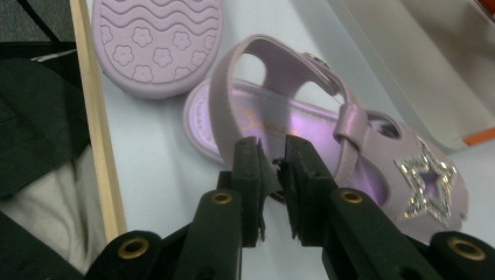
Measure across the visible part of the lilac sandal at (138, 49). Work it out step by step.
Actual size ≈ 6.6 cm
Endpoints: (96, 49), (217, 49)
Size in the image = 217 − 96 = 121 px
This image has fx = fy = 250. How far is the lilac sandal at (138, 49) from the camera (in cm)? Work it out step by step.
Depth = focal length × actual size / size in the image = 250 × 6.6 / 121 = 13.6 cm
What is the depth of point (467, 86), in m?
0.255
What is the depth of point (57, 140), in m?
0.259
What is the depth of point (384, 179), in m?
0.102
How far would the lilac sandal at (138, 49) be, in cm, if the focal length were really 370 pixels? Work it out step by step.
Depth = focal length × actual size / size in the image = 370 × 6.6 / 121 = 20.2 cm
